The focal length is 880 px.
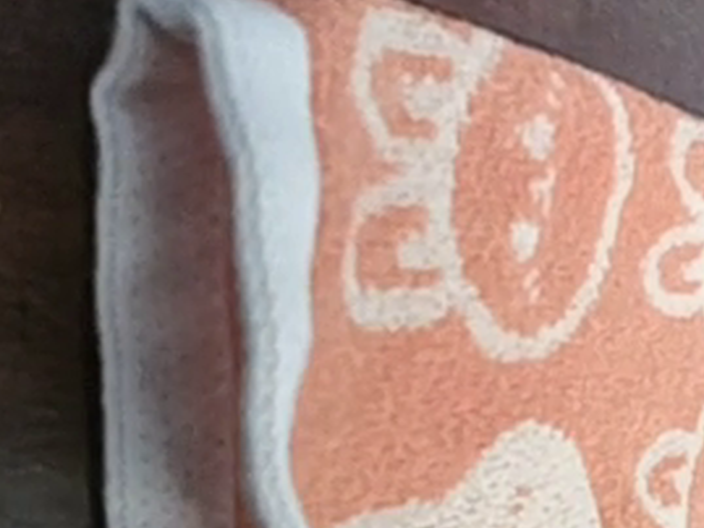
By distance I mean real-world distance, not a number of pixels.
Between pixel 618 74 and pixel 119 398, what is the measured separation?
119 mm

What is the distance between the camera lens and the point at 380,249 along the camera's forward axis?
97 mm

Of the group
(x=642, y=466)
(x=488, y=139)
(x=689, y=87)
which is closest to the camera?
(x=488, y=139)

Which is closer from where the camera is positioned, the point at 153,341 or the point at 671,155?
the point at 153,341

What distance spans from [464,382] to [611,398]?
39 millimetres

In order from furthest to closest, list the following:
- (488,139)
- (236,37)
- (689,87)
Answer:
(689,87)
(488,139)
(236,37)

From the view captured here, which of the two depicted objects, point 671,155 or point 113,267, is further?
point 671,155

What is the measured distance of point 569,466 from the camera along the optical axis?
12.9 cm

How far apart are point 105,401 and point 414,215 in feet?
0.13

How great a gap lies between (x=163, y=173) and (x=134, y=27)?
1.6 centimetres

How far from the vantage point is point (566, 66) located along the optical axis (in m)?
0.12

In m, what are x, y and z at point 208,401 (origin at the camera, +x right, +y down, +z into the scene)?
(-0.014, 0.014, 0.087)

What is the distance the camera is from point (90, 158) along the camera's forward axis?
86 mm

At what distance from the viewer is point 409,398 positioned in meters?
0.10

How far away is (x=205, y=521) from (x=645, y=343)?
88mm

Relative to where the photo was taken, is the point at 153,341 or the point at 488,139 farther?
the point at 488,139

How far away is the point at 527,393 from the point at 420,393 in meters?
0.02

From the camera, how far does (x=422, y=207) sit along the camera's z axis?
0.10m

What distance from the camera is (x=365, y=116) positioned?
0.10 meters

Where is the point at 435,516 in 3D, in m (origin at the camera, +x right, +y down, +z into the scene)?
(0.011, 0.032, 0.107)

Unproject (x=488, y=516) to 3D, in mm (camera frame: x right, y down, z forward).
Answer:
(19, 34, 115)

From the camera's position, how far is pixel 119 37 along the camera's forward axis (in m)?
0.09

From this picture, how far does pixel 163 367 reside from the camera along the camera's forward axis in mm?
85
